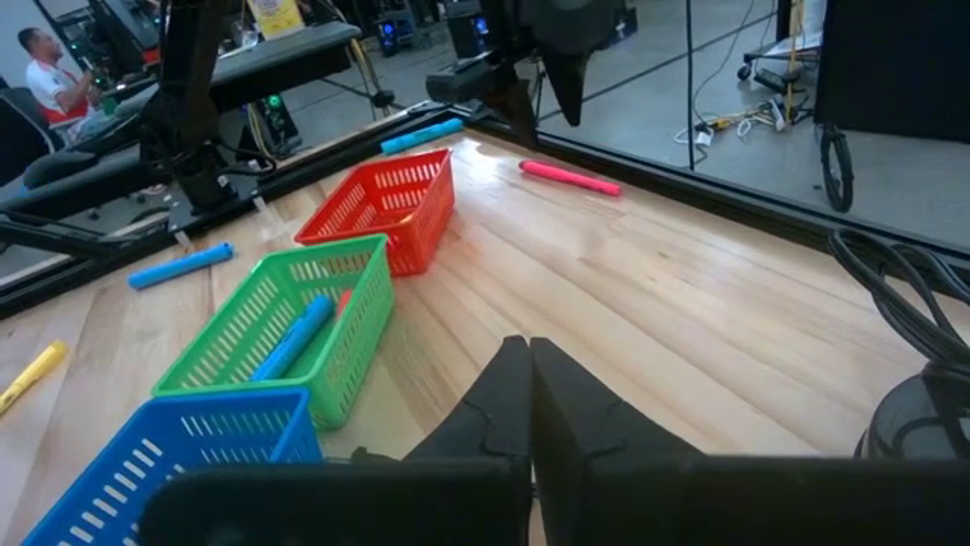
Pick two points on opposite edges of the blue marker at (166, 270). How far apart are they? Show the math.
Actual size ≈ 12.4 cm
Edges: (129, 283), (232, 248)
Apparent size = √((232 - 129)² + (283 - 248)²) = 109 px
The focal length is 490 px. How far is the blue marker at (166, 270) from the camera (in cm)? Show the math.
Depth = focal length · actual size / apparent size = 490 · 12.4 / 109 = 55.7 cm
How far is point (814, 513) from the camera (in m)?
0.036
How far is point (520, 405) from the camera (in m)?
0.072
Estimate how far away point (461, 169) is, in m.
0.602
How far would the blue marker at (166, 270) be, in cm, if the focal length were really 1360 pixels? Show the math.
Depth = focal length · actual size / apparent size = 1360 · 12.4 / 109 = 154.7 cm
